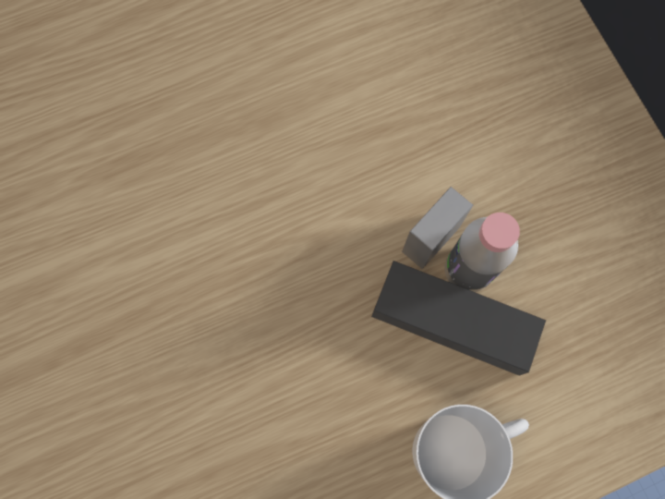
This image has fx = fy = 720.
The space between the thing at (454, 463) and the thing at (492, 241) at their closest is 11.2 centimetres.
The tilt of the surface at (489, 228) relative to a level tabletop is 0 degrees.
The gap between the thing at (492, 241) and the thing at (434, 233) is 0.9 centimetres.
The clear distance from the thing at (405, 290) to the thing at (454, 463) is 4.3 centimetres.
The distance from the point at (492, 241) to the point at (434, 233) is 7.5 centimetres.
